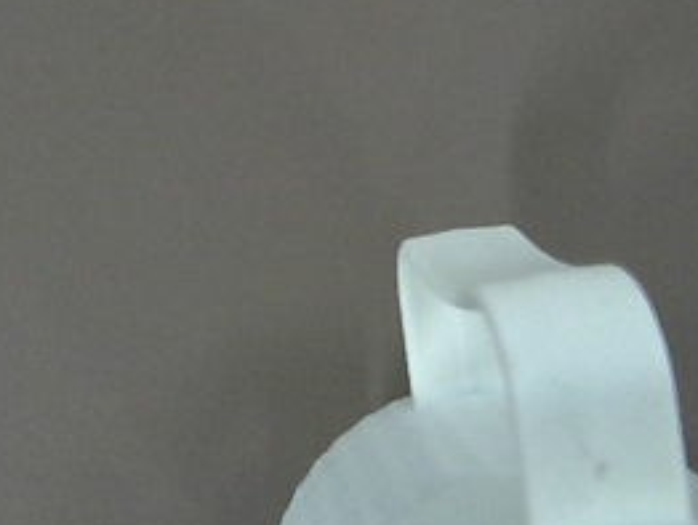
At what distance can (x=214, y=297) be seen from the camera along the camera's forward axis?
24.0 cm

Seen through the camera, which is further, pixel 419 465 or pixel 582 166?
pixel 582 166

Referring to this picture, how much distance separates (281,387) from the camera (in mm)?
245

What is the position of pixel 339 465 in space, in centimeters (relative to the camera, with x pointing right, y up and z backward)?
(-0.2, -3.3, -20.8)

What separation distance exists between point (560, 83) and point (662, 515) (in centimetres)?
9.5

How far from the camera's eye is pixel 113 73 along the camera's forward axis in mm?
228

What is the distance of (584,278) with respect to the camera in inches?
6.54

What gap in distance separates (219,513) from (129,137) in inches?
3.05

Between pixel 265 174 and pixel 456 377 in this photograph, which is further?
pixel 265 174

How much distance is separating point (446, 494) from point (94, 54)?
10.5cm

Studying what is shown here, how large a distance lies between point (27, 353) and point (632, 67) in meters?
0.127

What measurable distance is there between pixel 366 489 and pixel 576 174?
8.1cm

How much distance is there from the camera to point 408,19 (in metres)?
0.229

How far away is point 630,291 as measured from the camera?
165 millimetres

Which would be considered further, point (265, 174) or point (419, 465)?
point (265, 174)

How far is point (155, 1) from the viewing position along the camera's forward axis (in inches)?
8.85

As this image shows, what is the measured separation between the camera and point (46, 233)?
0.234 meters

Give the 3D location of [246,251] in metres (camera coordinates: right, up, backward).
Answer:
(-0.020, 0.002, -0.238)

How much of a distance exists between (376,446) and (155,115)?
0.075 meters

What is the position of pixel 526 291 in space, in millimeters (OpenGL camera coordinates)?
(23, -4, -164)

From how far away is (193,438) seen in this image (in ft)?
0.808
